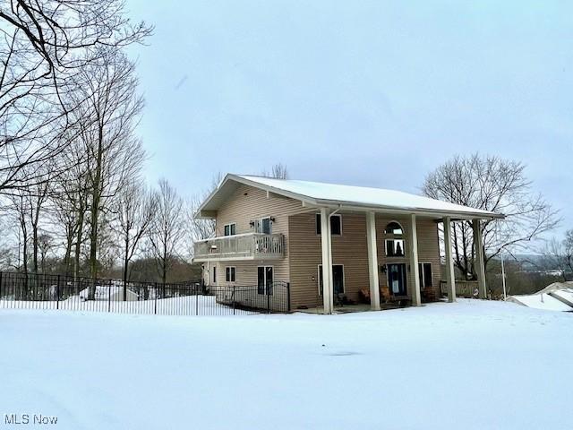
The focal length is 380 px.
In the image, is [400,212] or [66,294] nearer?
[400,212]

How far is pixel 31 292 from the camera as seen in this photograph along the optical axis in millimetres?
24234

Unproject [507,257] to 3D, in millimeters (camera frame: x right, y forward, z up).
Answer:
(18783, 32375, -3619)

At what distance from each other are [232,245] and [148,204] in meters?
15.8

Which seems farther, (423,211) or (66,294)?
(66,294)

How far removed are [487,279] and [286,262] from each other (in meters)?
26.1

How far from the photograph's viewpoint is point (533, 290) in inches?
1588

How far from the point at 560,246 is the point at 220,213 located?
44628 mm

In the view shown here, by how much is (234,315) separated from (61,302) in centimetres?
854

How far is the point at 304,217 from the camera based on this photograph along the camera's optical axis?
17.2 meters

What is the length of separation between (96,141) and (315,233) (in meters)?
12.3

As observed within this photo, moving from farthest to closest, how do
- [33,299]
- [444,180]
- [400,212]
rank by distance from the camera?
[444,180] → [33,299] → [400,212]

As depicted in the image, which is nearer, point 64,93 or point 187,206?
point 64,93

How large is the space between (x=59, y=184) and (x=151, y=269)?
3134 cm

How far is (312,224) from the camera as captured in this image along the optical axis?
57.0 feet

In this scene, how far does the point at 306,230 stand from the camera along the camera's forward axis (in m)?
17.2

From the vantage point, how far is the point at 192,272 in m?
41.0

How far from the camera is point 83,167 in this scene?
702 inches

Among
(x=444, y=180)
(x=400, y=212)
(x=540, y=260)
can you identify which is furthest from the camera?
(x=540, y=260)

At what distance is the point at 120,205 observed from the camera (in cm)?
2527

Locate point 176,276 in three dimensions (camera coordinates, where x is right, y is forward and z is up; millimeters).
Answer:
(-11695, 40562, -6540)

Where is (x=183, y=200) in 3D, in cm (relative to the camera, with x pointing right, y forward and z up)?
(-951, 3528, 137)

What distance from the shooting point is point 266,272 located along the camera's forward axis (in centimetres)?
1786
